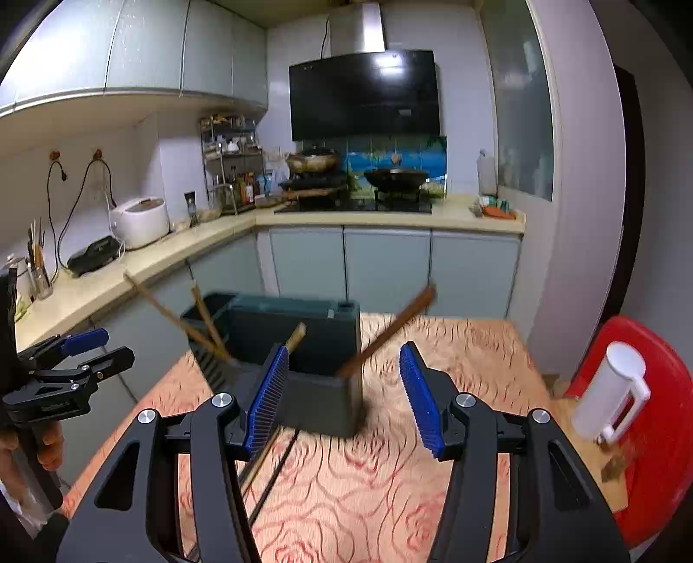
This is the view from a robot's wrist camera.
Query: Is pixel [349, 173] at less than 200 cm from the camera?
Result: yes
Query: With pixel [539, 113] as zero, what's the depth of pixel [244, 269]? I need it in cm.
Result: by 59.4 cm
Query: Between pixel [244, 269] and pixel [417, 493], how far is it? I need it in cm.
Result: Roughly 113.5 cm in a straight line.
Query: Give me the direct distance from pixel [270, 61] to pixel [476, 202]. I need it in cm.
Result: About 162.2 cm apart.
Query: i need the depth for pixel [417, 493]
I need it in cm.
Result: Approximately 21.6 cm.
